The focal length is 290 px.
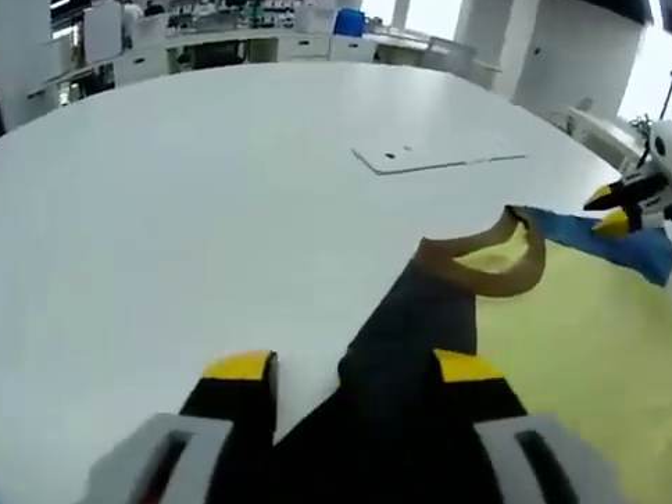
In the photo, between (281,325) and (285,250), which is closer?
(281,325)

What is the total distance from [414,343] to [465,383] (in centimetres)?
5.7

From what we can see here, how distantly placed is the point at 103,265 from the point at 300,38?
2156 mm

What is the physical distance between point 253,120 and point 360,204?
0.721ft

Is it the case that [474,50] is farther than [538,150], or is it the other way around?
[474,50]

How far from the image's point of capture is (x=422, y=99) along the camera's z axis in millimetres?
518

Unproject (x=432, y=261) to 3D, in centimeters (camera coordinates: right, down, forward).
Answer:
(6.4, 0.7, 18.8)

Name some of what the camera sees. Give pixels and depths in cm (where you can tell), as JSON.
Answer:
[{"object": "template", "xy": [433, 158], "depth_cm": 31.1}, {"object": "blue sleeve", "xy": [614, 243]}, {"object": "black sleeve", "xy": [413, 322], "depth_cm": 15.6}, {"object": "white table", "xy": [142, 225], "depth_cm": 19.3}, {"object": "brown collar", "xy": [489, 264], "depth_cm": 19.2}]

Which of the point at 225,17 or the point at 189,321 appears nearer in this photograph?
the point at 189,321

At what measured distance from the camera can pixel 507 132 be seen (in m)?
0.457

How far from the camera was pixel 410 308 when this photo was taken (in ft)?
0.534

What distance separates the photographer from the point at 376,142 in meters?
0.327

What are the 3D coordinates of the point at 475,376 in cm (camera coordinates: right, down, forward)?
(5.0, 4.7, 9.2)

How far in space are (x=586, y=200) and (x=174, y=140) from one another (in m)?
0.572

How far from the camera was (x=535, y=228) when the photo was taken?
23.1 centimetres

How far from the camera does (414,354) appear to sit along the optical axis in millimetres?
141

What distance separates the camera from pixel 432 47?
2.053 m

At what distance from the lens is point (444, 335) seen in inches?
5.93
